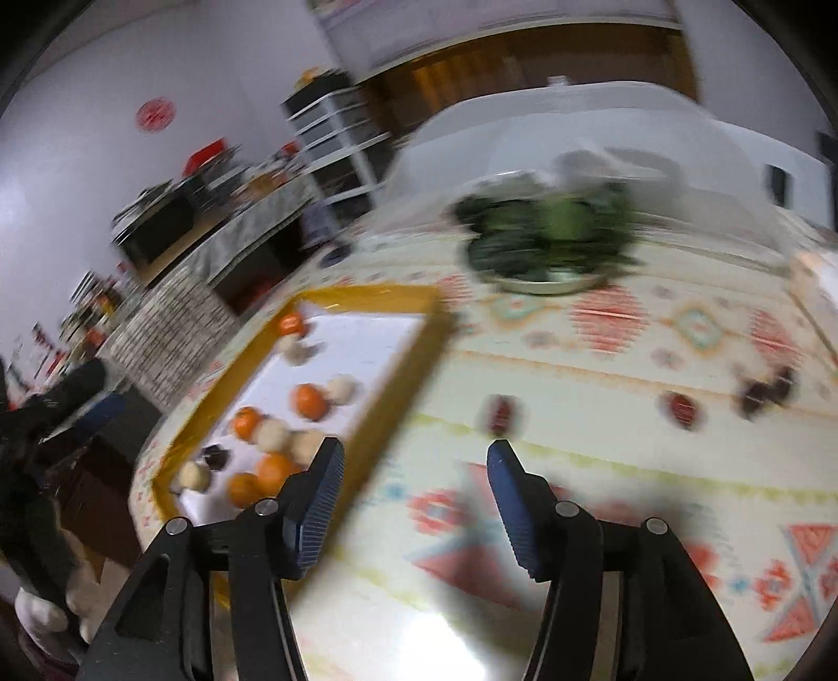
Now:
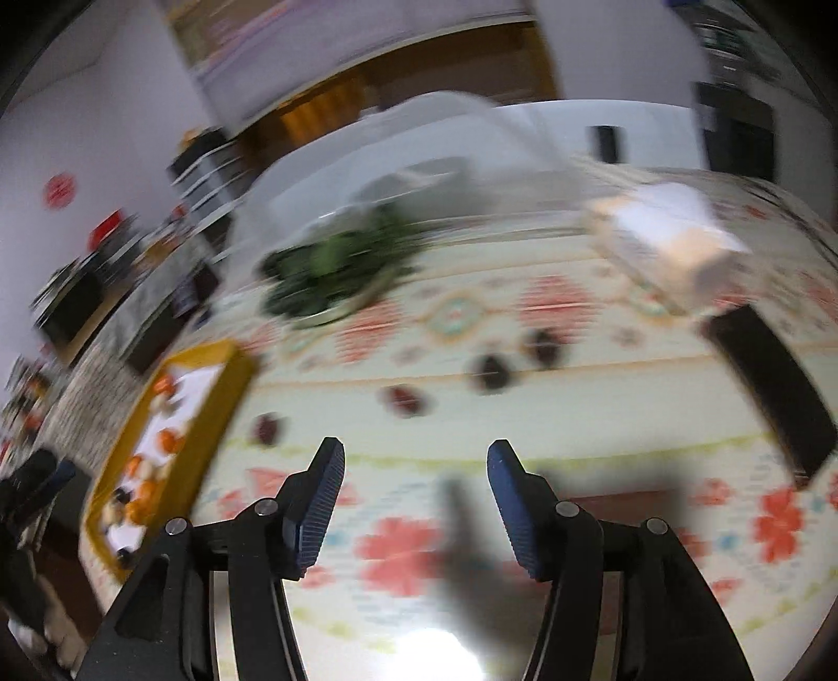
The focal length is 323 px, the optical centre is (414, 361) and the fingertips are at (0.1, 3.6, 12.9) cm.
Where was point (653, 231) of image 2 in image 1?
out of view
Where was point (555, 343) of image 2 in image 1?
[792, 383]
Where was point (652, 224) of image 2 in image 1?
out of view
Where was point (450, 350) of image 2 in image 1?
[707, 365]
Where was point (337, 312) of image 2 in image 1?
[566, 287]
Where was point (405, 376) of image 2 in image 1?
[675, 383]
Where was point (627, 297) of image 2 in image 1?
[817, 353]
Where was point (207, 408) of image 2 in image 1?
[403, 368]
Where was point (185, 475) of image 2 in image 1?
[357, 453]
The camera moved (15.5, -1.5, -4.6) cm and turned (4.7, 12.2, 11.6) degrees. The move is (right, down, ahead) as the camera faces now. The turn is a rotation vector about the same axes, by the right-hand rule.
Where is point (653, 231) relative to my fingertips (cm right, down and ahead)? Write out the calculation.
In image 1: out of view, so can't triangulate
Estimated depth ≈ 19.6 cm
Right of the camera ≈ 19.9 cm
Down from the camera ≈ -10.8 cm
From the fingertips = (right, down, depth) - fingertips = (19.9, -10.8, 19.6) - (0.1, 3.6, 12.9) = (19.8, -14.4, 6.7) cm
Between the fingers? no
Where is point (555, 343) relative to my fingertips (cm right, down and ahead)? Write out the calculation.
In image 1: (792, 383)
Lens distortion: too large to triangulate
Estimated depth ≈ 23.2 cm
Right of the camera ≈ 10.9 cm
Down from the camera ≈ -1.4 cm
From the fingertips = (right, down, depth) - fingertips = (10.9, -1.4, 23.2) - (0.1, 3.6, 12.9) = (10.8, -5.0, 10.3) cm
Between the fingers? no
